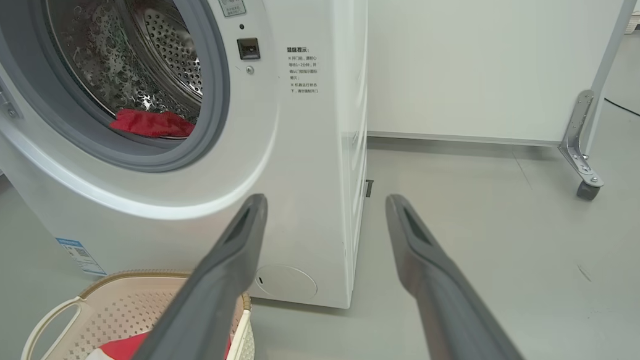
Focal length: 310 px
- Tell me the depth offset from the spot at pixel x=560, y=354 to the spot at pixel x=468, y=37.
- 26.4 cm.
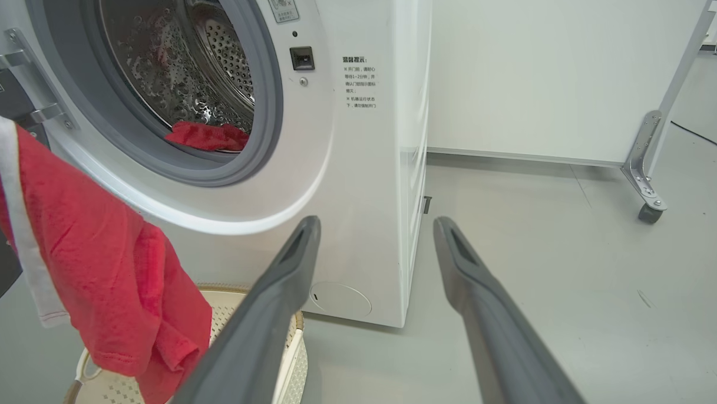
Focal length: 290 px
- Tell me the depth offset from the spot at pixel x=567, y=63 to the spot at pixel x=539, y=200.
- 10.6 cm.
